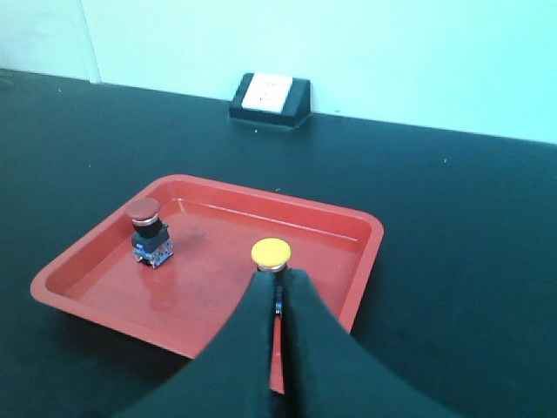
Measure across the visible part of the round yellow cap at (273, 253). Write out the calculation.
Real span ≈ 3.8 cm
Edges: (251, 253), (291, 253)
Apparent span = 291 − 251 = 40 px
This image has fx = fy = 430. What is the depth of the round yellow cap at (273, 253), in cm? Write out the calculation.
Distance = focal length × real span / apparent span = 430 × 3.8 / 40 = 40.9 cm
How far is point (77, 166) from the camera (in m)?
0.731
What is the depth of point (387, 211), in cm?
59.9
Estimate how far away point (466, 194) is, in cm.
62.9
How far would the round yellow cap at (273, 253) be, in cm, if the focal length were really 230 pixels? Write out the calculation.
Distance = focal length × real span / apparent span = 230 × 3.8 / 40 = 21.9 cm
